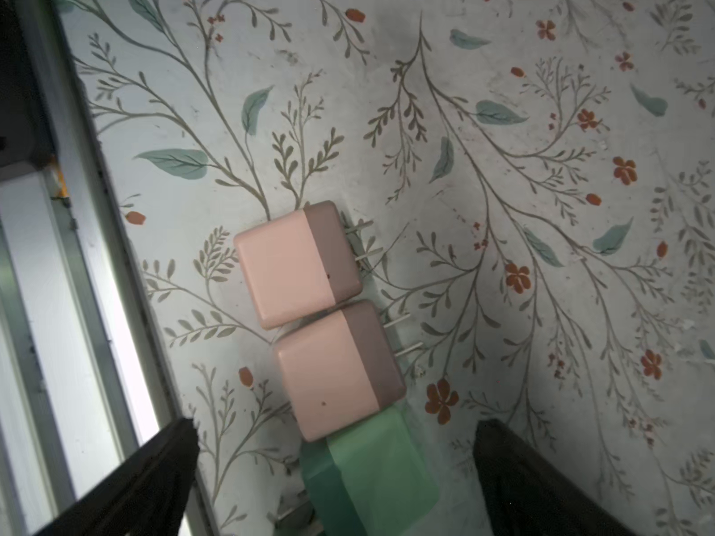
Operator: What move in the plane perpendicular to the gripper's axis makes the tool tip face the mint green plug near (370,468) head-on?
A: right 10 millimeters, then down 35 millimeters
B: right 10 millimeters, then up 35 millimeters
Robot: A
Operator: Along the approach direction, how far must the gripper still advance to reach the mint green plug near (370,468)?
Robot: 12 millimeters
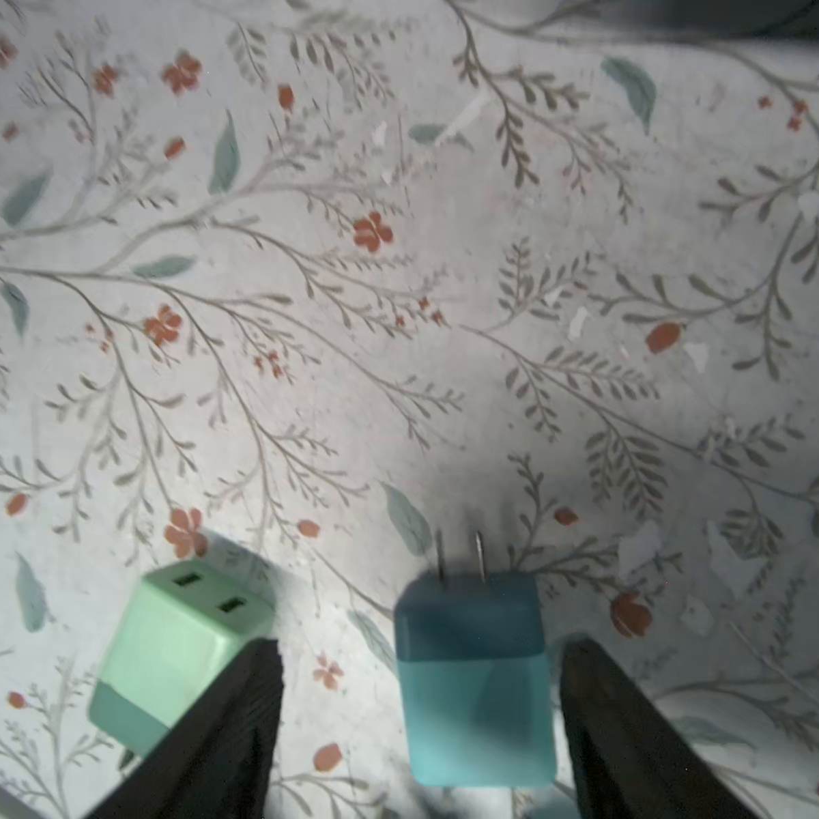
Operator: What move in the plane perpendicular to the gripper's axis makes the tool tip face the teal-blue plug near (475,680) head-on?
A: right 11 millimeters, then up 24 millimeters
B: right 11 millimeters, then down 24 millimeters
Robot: B
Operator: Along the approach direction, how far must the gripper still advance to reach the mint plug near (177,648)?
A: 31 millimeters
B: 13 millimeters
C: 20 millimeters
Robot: A
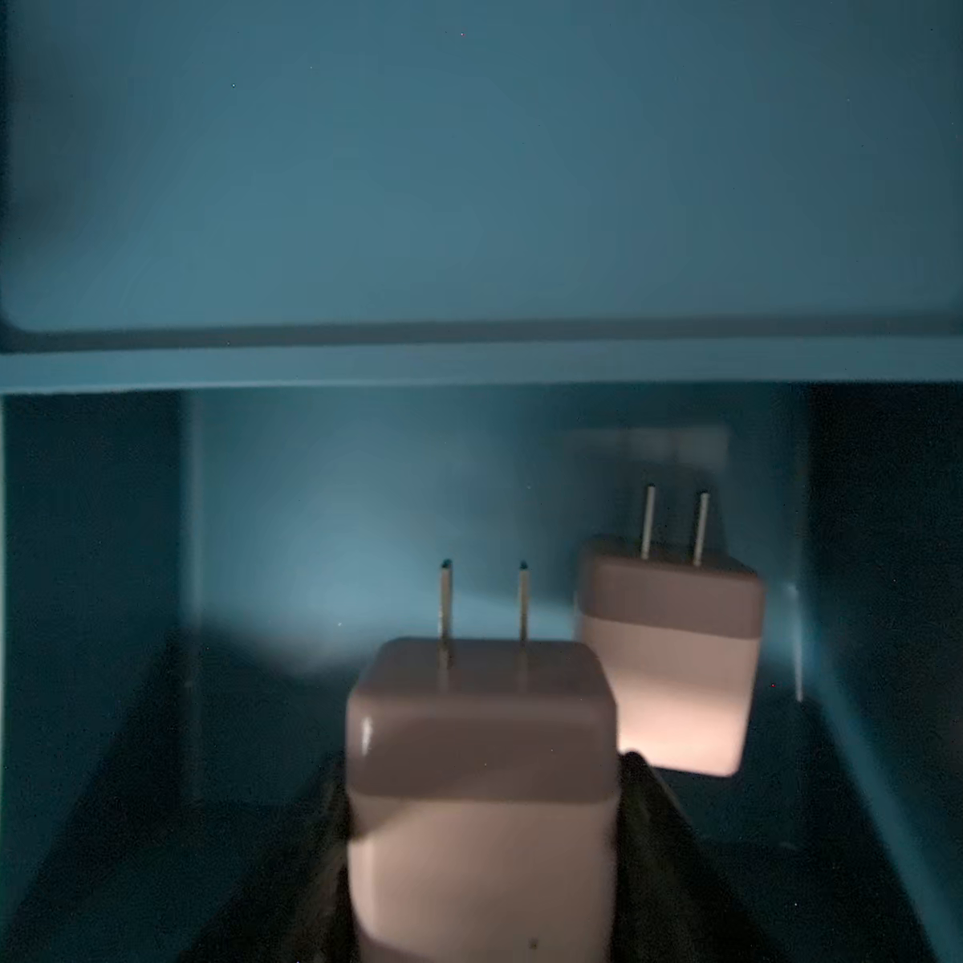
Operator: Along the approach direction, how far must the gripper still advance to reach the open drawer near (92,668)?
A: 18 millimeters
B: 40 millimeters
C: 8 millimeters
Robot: B
